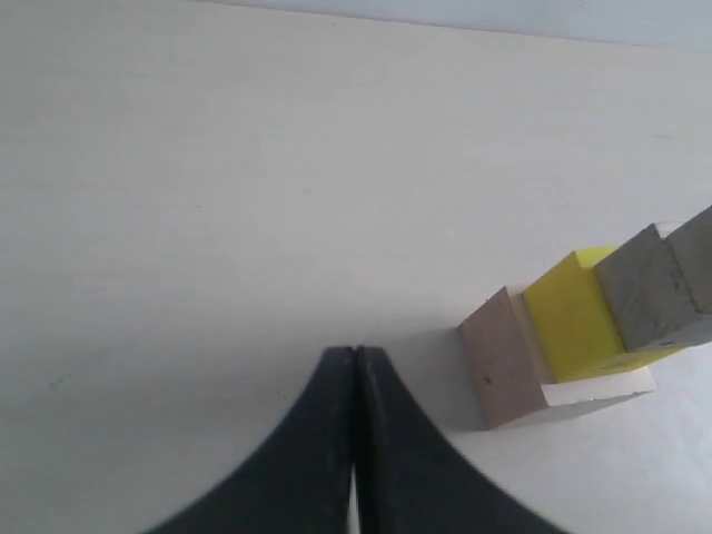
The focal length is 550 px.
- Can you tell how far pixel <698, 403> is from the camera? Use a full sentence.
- From where the picture was taken, pixel <698, 403> is about 44.3 centimetres away.
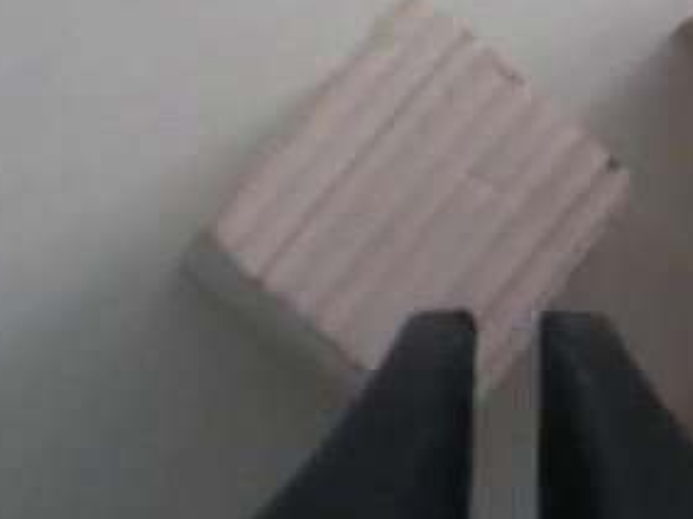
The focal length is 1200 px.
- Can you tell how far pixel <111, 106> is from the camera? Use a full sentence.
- From where the picture was taken, pixel <111, 106> is about 22.3 centimetres away.
